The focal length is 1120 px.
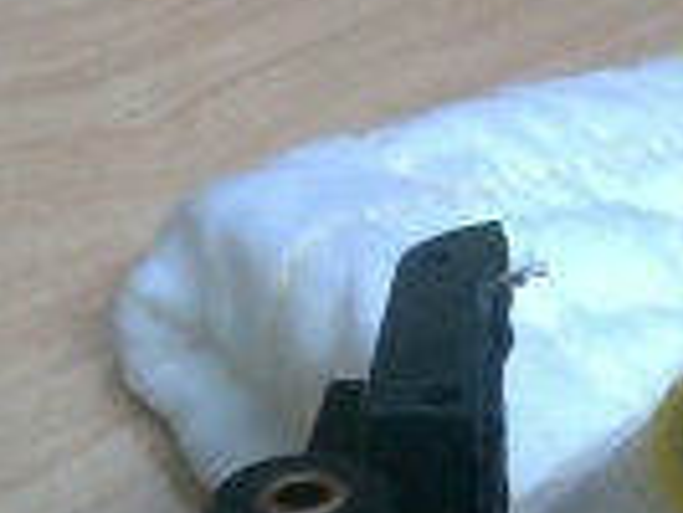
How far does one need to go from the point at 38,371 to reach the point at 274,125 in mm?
71

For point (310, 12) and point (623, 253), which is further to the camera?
point (310, 12)

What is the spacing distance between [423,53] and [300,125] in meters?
0.04

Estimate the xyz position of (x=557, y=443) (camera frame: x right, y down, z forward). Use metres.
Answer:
(0.028, 0.024, 0.142)

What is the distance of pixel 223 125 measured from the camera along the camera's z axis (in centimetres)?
21.9

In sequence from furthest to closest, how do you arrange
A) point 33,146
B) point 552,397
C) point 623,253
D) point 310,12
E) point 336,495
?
point 310,12 > point 33,146 > point 623,253 > point 552,397 > point 336,495

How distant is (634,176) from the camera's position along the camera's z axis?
19.4cm

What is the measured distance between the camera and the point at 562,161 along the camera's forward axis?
19.2 centimetres

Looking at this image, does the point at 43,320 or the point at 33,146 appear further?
the point at 33,146

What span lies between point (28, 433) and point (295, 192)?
5.2 centimetres

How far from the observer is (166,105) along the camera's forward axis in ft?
0.72

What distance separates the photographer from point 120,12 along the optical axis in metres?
0.23

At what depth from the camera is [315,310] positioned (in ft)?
0.49

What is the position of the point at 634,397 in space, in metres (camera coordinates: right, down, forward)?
(0.042, 0.020, 0.155)

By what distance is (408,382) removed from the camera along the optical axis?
7.8 centimetres

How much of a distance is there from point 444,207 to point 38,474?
7.0cm

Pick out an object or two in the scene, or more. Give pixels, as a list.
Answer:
- cloth (593,443)

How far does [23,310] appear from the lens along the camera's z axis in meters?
0.18
